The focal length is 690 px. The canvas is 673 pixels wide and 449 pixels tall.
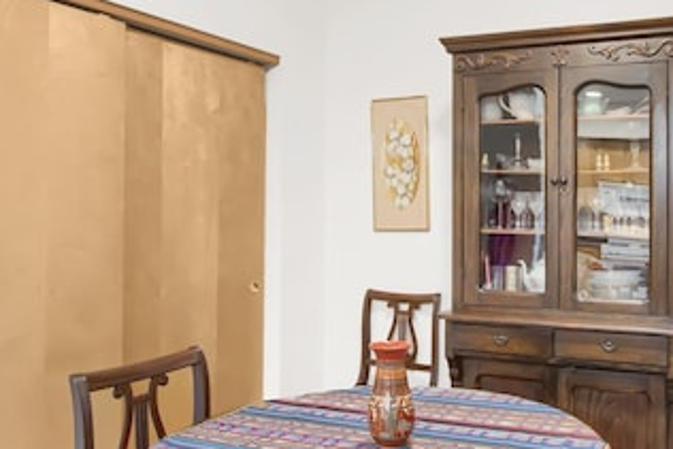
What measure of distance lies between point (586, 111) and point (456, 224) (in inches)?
29.3

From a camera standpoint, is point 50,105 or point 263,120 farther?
point 263,120

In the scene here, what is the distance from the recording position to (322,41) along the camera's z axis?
3922mm

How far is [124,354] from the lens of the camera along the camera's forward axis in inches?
113

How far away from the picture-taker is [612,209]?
2.76 m

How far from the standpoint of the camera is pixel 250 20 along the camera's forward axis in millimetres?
3416

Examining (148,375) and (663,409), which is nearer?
(148,375)

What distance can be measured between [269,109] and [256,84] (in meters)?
0.16

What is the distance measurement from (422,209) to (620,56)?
52.6 inches

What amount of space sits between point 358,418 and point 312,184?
79.2 inches

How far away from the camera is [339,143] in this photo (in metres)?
3.90

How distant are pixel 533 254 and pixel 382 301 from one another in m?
0.93

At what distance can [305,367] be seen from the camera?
12.5 ft

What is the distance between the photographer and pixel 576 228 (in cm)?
279

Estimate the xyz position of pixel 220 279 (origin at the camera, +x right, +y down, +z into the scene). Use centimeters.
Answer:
(-51, 25, 333)

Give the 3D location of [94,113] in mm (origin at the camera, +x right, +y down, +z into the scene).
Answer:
(-858, -406, 2720)

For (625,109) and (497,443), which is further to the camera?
(625,109)

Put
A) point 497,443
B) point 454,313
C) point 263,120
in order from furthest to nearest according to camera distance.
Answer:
point 263,120 > point 454,313 > point 497,443

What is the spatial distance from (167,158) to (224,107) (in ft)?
1.43

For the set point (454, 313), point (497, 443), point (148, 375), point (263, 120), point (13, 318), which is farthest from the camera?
point (263, 120)

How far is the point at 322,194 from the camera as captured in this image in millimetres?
3931

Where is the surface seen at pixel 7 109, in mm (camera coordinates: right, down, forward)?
(-1047, -377, 2481)

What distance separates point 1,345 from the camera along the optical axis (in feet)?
8.12
